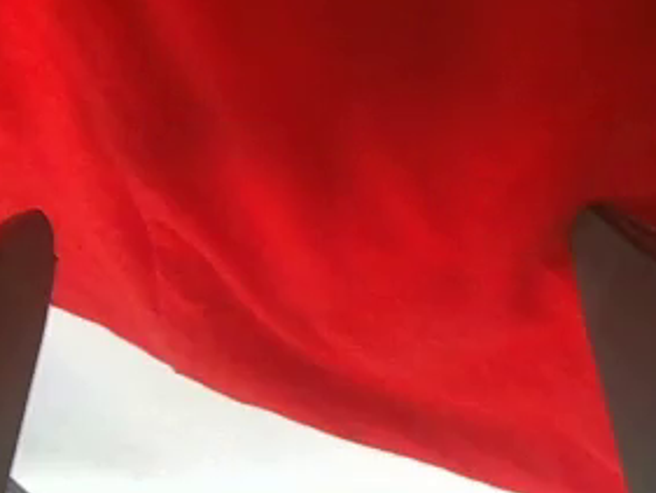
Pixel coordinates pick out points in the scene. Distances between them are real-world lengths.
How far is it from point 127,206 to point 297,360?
0.186ft

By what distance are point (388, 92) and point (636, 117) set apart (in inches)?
1.32

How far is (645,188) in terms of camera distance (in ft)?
0.437

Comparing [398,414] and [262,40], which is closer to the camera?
[262,40]

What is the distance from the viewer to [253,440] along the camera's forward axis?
10.30 inches

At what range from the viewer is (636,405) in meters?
0.128

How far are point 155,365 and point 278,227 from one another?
9.7 cm

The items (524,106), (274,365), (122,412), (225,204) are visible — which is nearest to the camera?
(524,106)

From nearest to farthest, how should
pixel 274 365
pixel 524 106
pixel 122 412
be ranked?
pixel 524 106
pixel 274 365
pixel 122 412

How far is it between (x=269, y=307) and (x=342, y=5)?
0.080 meters

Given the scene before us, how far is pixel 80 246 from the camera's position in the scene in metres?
0.194

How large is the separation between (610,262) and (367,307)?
0.175 feet

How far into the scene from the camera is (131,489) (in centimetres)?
34.6

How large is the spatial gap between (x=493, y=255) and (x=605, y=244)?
0.079 feet

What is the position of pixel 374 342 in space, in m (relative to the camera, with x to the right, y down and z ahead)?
(0.009, 0.019, 0.186)

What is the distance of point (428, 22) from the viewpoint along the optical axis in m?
0.119

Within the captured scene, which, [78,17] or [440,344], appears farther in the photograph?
[440,344]

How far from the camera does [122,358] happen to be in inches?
9.78

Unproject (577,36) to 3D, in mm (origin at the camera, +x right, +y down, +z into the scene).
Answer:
(31, -26, 114)

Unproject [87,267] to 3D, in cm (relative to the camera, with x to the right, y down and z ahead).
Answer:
(-5.4, 0.5, 20.2)

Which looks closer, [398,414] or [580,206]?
[580,206]

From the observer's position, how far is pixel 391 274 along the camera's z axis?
16.3cm

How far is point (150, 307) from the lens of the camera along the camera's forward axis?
206 mm
